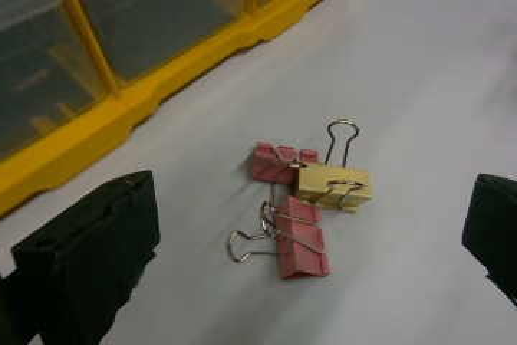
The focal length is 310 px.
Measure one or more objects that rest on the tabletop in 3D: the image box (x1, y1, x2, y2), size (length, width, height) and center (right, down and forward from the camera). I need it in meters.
pink binder clip: [273, 196, 329, 279], [0.041, 0.026, 0.020], [0.023, 0.038, 0.175] m

